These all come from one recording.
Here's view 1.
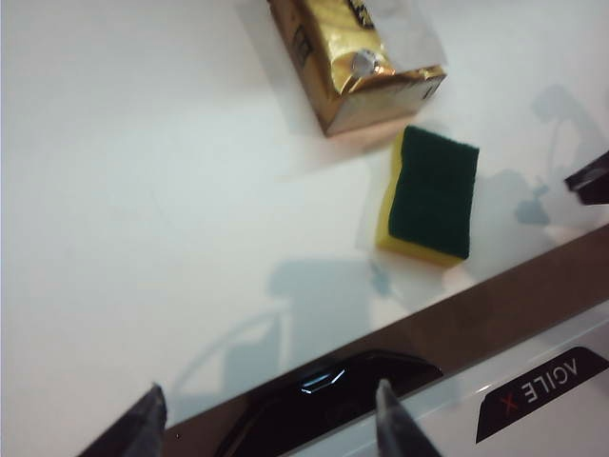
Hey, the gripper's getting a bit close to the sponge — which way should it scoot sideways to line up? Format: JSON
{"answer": "right"}

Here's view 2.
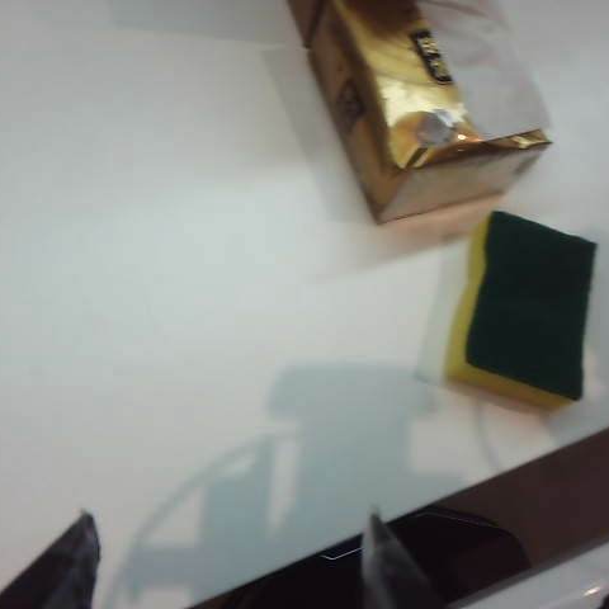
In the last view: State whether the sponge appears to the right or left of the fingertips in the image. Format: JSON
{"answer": "right"}

